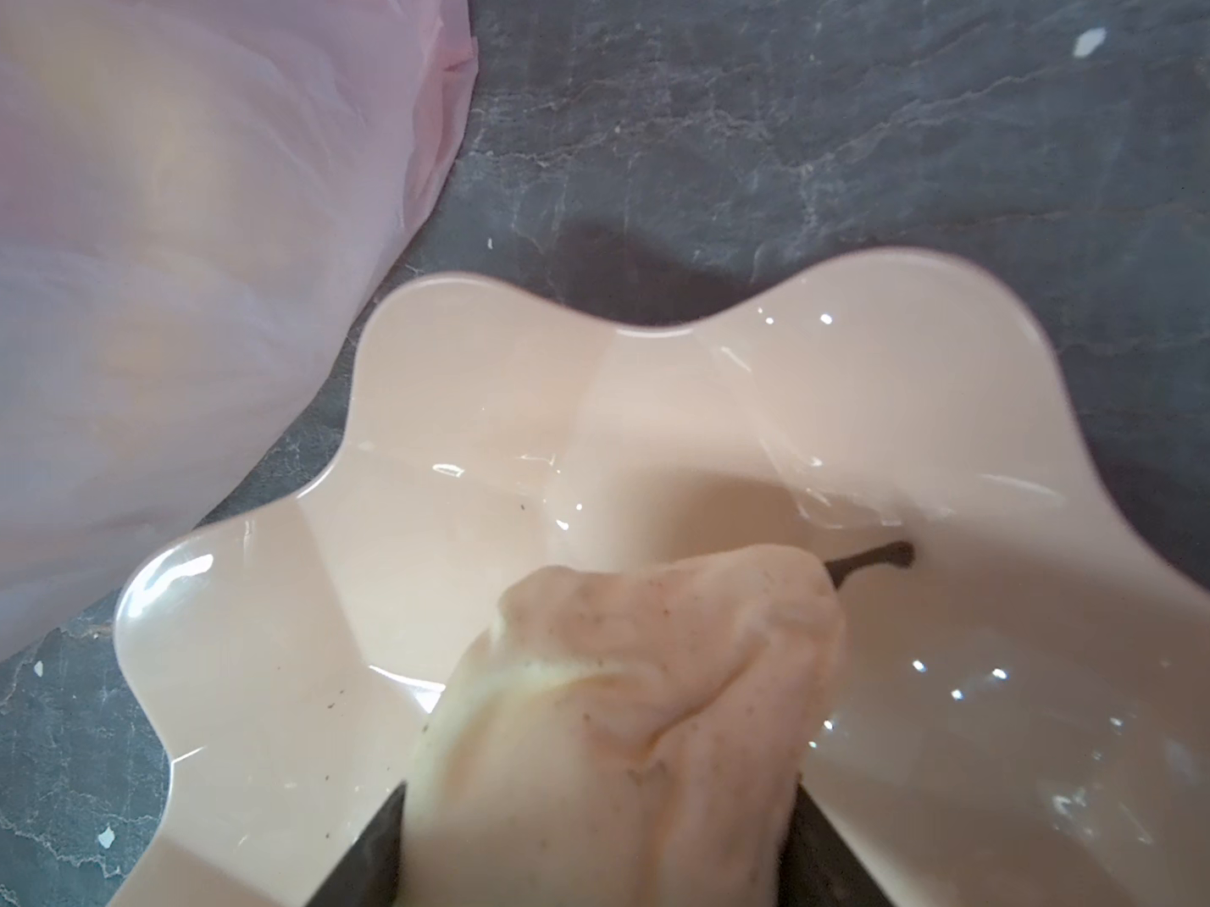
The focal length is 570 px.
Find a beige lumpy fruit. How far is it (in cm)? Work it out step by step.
Location: (660, 813)
Endpoints: (413, 766), (793, 796)
Size in pixels = sqrt((793 - 413)**2 + (796 - 766)**2) = 381 px
Physical size ~ 5.4 cm
Depth = focal length * physical size / size in pixels = 570 * 5.4 / 381 = 8.1 cm
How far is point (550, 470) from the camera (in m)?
0.151
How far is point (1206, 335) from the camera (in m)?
0.130
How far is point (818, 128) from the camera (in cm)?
16.5
